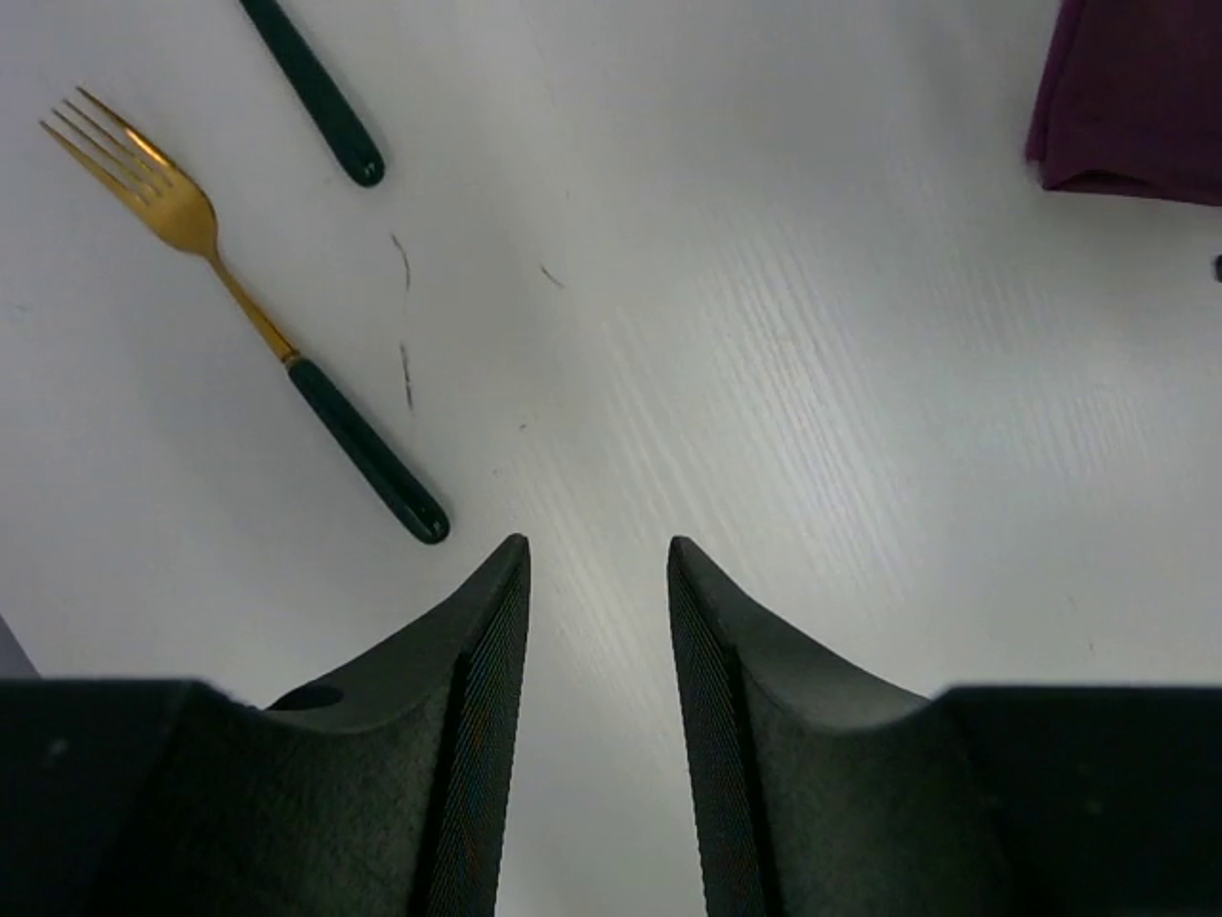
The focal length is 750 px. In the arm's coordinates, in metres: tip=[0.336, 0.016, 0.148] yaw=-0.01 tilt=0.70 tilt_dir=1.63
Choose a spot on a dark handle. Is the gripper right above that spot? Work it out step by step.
Dark handle: at (396, 486)
Spot straight below the gripper: (619, 446)
Gap right in the image ≈ -0.082 m
Gap up in the image ≈ -0.014 m
Image right, in the arm's axes = (cos(yaw), sin(yaw)) = (cos(-0.01), sin(-0.01)) = (1.000, -0.010)
Image up, in the arm's axes = (-sin(yaw), cos(yaw)) = (0.010, 1.000)
Move = gap right × image right + gap up × image up = -0.082 × (1.000, -0.010) + (-0.014) × (0.010, 1.000) = (-0.082, -0.013) m
Target = tip + move = (0.336, 0.016) + (-0.082, -0.013) = (0.254, 0.003) m
Length of the move = √((-0.082)² + (-0.013)²) = 0.083 m
Lined up (within 0.02 m)? 0.083 ≥ 0.02, so no
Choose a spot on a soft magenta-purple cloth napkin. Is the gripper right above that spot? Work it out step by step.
Soft magenta-purple cloth napkin: at (1127, 123)
Spot straight below the gripper: (619, 446)
Gap right in the image ≈ 0.170 m
Gap up in the image ≈ 0.112 m
Image right, in the arm's axes = (cos(yaw), sin(yaw)) = (cos(-0.01), sin(-0.01)) = (1.000, -0.010)
Image up, in the arm's axes = (-sin(yaw), cos(yaw)) = (0.010, 1.000)
Move = gap right × image right + gap up × image up = 0.170 × (1.000, -0.010) + 0.112 × (0.010, 1.000) = (0.171, 0.110) m
Target = tip + move = (0.336, 0.016) + (0.171, 0.110) = (0.507, 0.126) m
Length of the move = √(0.171² + 0.110²) = 0.203 m
Lined up (within 0.02 m)? 0.203 ≥ 0.02, so no
